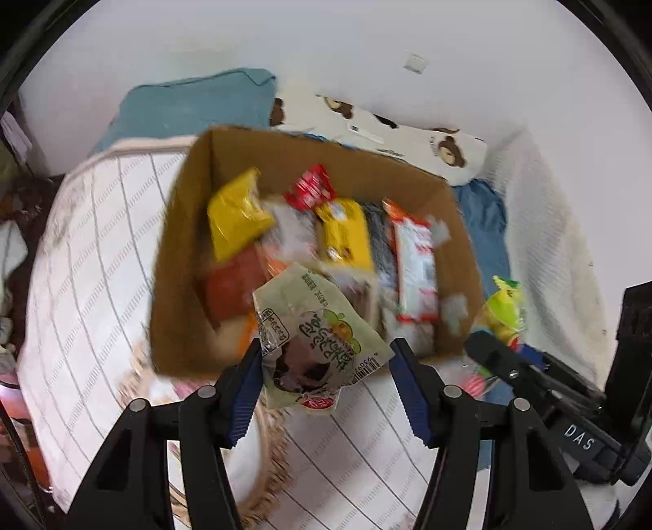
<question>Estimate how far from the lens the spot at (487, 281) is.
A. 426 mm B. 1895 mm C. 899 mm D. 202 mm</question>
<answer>C</answer>
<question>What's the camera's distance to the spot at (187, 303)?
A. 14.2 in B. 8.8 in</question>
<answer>B</answer>
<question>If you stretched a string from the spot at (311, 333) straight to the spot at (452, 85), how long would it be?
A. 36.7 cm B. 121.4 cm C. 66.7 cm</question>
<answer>B</answer>
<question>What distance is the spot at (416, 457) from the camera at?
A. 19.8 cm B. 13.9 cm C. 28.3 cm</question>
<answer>C</answer>
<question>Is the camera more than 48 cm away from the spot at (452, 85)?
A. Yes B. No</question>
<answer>A</answer>
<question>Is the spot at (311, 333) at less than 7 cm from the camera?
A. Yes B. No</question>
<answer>B</answer>
